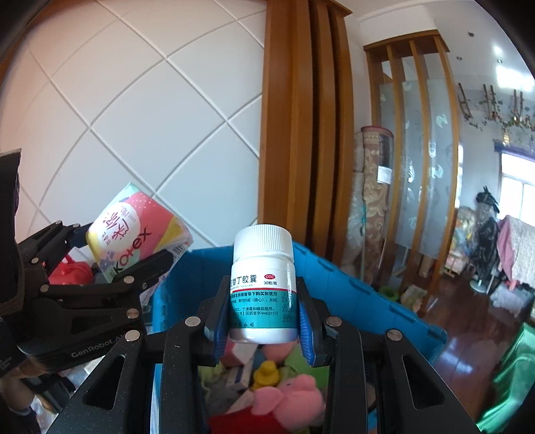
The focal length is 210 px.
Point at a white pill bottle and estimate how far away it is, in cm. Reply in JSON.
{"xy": [264, 311], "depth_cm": 9.3}
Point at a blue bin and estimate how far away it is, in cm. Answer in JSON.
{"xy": [194, 280], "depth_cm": 57.6}
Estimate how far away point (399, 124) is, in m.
1.01
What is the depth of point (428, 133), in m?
0.85
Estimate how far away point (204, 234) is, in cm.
87.3
